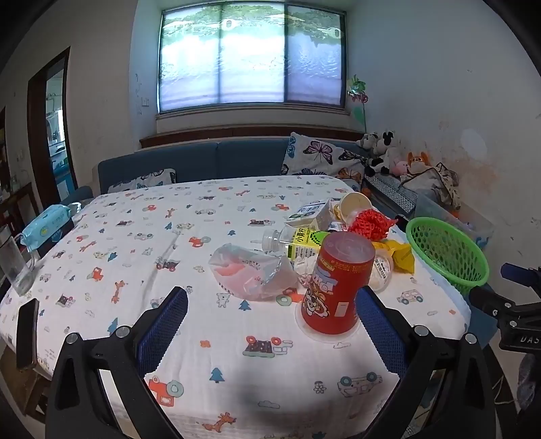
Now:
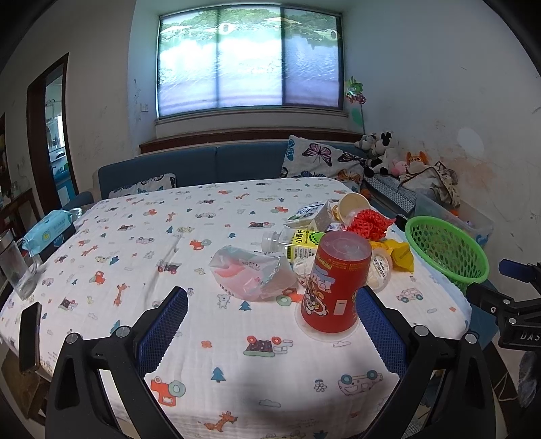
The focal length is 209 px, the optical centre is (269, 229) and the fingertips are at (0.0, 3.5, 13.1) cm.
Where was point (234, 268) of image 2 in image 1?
[234, 267]
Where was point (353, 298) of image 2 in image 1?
[354, 300]
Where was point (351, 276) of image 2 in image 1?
[354, 278]
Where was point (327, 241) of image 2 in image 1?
[330, 242]
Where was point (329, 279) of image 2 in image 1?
[331, 280]
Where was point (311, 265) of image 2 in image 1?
[312, 265]
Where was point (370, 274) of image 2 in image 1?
[371, 275]
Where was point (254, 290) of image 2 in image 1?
[254, 289]
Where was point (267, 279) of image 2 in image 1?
[267, 279]
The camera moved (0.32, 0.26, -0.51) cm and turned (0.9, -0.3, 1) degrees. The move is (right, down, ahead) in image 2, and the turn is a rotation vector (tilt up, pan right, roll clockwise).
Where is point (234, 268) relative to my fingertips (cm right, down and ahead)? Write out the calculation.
In image 1: (234, 267)
Lens distortion: small
Without the rotation = (234, 267) rotated by (-0.9, 0.3, -1) degrees = (236, 271)
Shift in y = 271 - 268 = 3 px, too small to triangulate
Depth by eye ≈ 30.0 cm
Right of the camera = (x - centre x) × depth / focal length = (234 - 269) × 30.0 / 209 = -5.0 cm
Down from the camera = (y - centre y) × depth / focal length = (268 - 229) × 30.0 / 209 = 5.6 cm
From the fingertips = (right, down, depth) - fingertips = (-5.0, 5.6, 30.0) - (0.0, 3.5, 13.1) = (-5.0, 2.1, 16.9) cm
Between the fingers? no
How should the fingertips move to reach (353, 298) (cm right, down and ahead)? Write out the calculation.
In image 1: (354, 300)
Lens distortion: too large to triangulate
Depth by eye ≈ 19.7 cm
Right of the camera ≈ 8.7 cm
Down from the camera ≈ 7.2 cm
From the fingertips = (right, down, depth) - fingertips = (8.7, 7.2, 19.7) - (0.0, 3.5, 13.1) = (8.7, 3.7, 6.6) cm
Between the fingers? no
